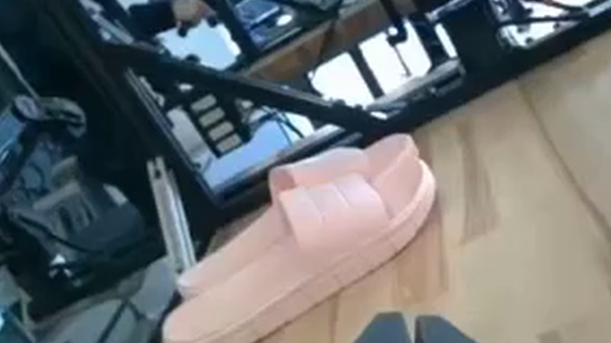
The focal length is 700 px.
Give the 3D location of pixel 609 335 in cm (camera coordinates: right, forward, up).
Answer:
(14.8, 32.7, -7.9)

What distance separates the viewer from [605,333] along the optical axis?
1.083 ft

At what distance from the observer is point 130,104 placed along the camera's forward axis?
0.778m

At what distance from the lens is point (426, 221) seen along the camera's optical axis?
0.546 m

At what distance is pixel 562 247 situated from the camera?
1.353 feet

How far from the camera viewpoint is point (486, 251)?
457mm

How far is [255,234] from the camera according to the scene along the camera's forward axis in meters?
0.620

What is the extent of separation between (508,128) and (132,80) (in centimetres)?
40.1

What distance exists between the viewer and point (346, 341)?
0.458m

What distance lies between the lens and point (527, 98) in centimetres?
65.0

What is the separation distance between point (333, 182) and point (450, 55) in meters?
0.285

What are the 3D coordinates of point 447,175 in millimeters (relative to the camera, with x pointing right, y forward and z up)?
(122, 597, -4)

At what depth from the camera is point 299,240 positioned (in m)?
0.516

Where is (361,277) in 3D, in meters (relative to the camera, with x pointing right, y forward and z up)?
(0.043, 0.522, -0.079)

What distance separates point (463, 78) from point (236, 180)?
0.284 meters
